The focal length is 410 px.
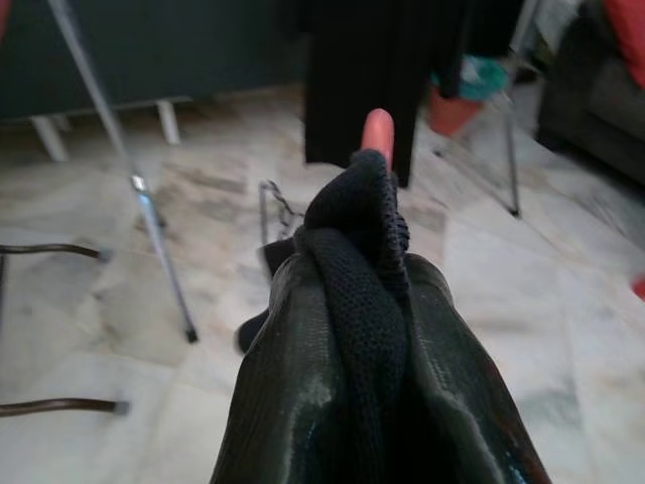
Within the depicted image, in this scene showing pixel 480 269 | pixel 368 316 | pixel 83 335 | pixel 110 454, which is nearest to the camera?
pixel 368 316

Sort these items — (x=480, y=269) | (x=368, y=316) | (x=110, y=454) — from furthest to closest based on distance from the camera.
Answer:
(x=480, y=269)
(x=110, y=454)
(x=368, y=316)

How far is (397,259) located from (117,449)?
0.91m

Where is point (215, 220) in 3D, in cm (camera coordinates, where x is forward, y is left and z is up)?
(124.3, 34.8, 6.3)

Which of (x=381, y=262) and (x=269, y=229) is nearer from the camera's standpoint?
(x=381, y=262)

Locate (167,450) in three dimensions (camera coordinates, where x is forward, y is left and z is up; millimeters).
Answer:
(774, 310, -401)

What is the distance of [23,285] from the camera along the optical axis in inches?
40.26

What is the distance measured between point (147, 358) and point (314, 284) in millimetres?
957

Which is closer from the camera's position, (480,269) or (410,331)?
(410,331)

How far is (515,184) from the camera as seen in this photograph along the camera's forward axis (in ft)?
4.28

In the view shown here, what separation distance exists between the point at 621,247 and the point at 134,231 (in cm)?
147.4

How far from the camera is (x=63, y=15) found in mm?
606

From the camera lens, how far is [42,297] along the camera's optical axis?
1001 millimetres

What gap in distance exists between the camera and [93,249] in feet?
3.71

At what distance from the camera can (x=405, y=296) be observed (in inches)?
2.66

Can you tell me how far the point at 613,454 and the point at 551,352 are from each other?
224 mm

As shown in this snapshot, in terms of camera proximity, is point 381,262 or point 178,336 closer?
point 381,262

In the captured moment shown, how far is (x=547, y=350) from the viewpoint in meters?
0.97

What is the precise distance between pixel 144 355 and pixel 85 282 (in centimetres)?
29.6

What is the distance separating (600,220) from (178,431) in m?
1.38

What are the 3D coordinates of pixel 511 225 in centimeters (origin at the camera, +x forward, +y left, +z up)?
(129.5, -58.0, 4.9)

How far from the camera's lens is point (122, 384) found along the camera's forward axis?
0.86m

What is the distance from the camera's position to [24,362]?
878mm
